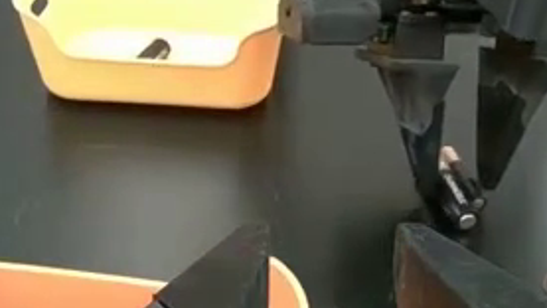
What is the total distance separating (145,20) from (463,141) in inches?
9.61

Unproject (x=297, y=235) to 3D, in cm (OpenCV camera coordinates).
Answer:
(1.1, 3.9, 30.9)

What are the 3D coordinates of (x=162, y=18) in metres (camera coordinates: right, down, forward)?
(-0.081, -0.100, 0.471)

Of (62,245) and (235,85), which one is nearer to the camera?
(62,245)

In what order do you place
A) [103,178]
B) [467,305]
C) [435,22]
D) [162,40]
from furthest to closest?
1. [162,40]
2. [103,178]
3. [435,22]
4. [467,305]

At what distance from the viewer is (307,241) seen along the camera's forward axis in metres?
0.306

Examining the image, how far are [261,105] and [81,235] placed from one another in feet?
0.489

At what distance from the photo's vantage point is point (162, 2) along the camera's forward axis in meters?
0.467

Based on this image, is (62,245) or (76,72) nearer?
(62,245)

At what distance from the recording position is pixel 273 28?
37.7cm

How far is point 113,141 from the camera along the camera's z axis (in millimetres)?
368

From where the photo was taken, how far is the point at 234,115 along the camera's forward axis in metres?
0.395

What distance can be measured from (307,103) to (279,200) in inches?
3.89

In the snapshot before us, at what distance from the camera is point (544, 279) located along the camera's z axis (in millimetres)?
291

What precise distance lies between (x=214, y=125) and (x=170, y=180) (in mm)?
59

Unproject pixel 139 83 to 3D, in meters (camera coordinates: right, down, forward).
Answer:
(-0.081, -0.043, 0.388)

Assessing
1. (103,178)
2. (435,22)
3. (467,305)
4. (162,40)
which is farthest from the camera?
(162,40)

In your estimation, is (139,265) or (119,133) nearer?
(139,265)

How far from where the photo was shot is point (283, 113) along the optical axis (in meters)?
0.400

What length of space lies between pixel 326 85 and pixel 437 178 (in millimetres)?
128

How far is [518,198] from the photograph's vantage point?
13.43 inches

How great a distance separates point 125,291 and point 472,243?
171 millimetres

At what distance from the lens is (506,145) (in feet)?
1.037
